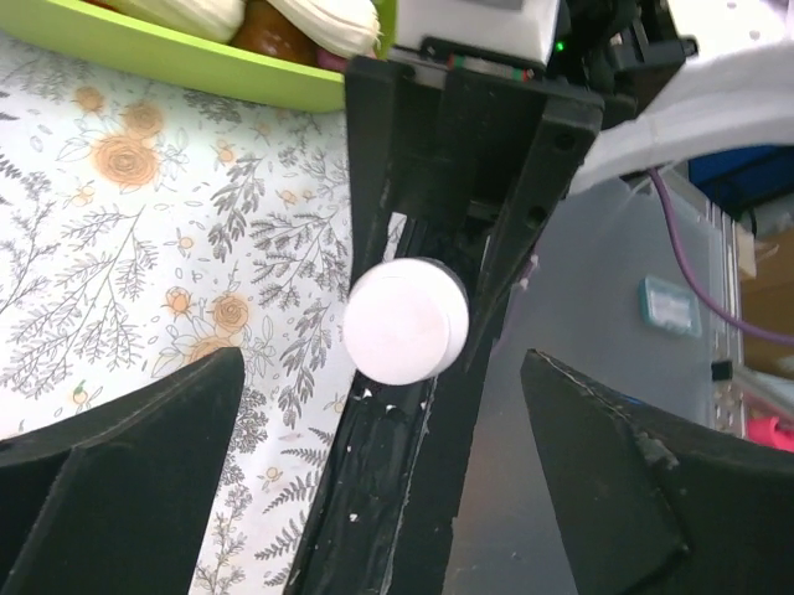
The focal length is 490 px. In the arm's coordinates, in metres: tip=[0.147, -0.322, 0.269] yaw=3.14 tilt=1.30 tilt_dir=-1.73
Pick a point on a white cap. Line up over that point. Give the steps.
White cap: pixel (406, 315)
Spot straight below the gripper: (217, 437)
Error right in the picture ≈ 0.013 m
Error up in the picture ≈ 0.020 m
Picture right, in the arm's axes = (cos(yaw), sin(yaw)) = (cos(3.14), sin(3.14)) = (-1.000, 0.002)
Picture up, in the arm's axes = (-sin(yaw), cos(yaw)) = (-0.002, -1.000)
Move = error right * picture right + error up * picture up = 0.013 * (-1.000, 0.002) + 0.020 * (-0.002, -1.000) = (-0.013, -0.020) m
Target = tip + move = (0.147, -0.322) + (-0.013, -0.020) = (0.134, -0.342) m
Distance to move = sqrt((-0.013)^2 + (-0.020)^2) = 0.024 m
Already lined up (within 0.02 m)? 0.024 >= 0.02, so no
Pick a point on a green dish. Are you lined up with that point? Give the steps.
Green dish: pixel (72, 27)
Spot straight below the gripper: (217, 437)
Error right in the picture ≈ -0.143 m
Error up in the picture ≈ 0.253 m
Picture right, in the arm's axes = (cos(yaw), sin(yaw)) = (cos(3.14), sin(3.14)) = (-1.000, 0.002)
Picture up, in the arm's axes = (-sin(yaw), cos(yaw)) = (-0.002, -1.000)
Move = error right * picture right + error up * picture up = -0.143 * (-1.000, 0.002) + 0.253 * (-0.002, -1.000) = (0.142, -0.253) m
Target = tip + move = (0.147, -0.322) + (0.142, -0.253) = (0.289, -0.575) m
Distance to move = sqrt(0.142^2 + (-0.253)^2) = 0.290 m
Lined up (within 0.02 m)? 0.290 >= 0.02, so no
